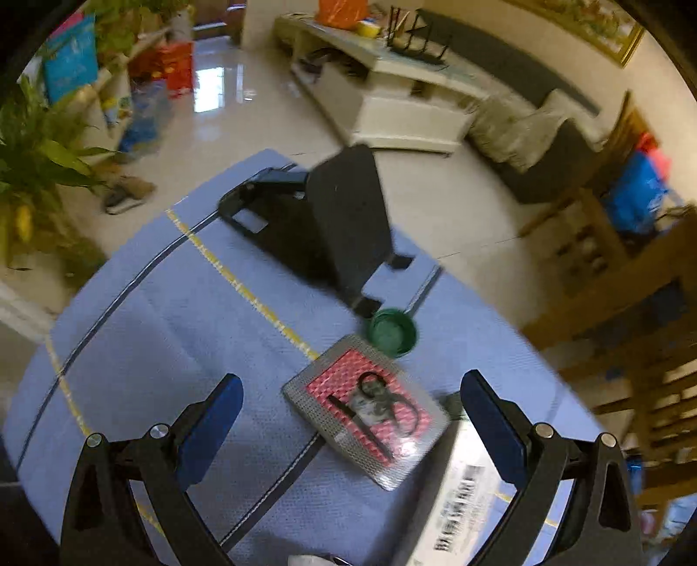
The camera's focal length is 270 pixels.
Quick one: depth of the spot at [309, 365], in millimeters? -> Depth: 152 millimeters.
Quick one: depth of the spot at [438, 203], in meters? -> Maybe 0.962 meters.
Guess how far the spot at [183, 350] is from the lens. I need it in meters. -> It's roughly 0.139 meters from the lens.
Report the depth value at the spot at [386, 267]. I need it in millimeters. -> The spot at [386, 267] sits about 197 millimeters away.
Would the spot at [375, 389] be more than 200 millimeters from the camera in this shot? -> No
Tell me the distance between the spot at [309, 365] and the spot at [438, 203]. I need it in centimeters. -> 98.2 centimeters or so.
